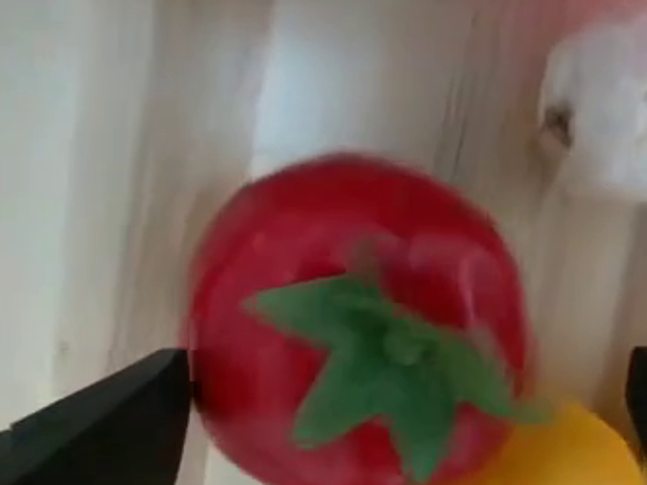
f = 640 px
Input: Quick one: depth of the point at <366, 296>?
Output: approximately 9.7cm
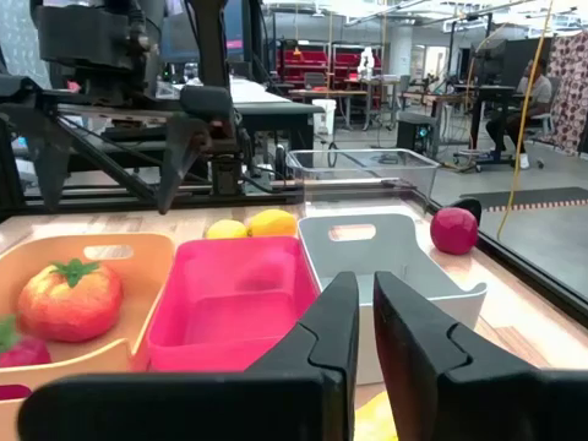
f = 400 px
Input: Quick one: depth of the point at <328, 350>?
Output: approximately 6.4cm
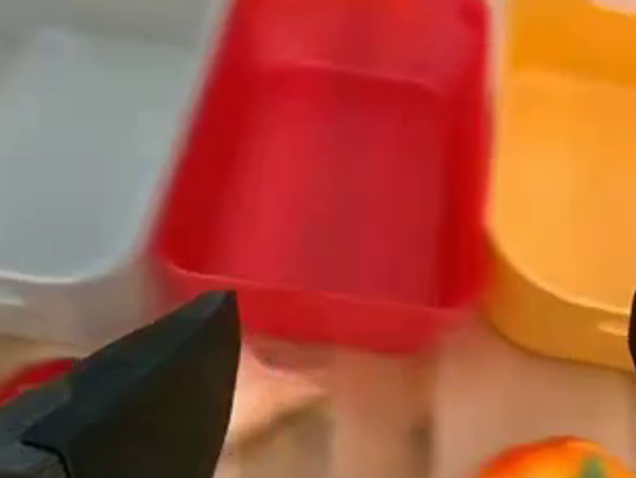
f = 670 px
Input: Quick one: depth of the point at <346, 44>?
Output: approximately 37.0cm
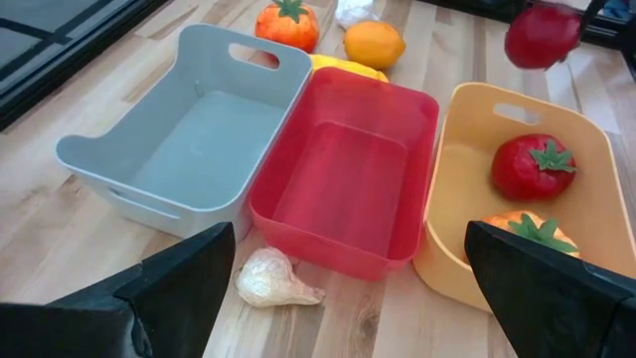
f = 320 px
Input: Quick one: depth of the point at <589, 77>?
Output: approximately 48.6cm
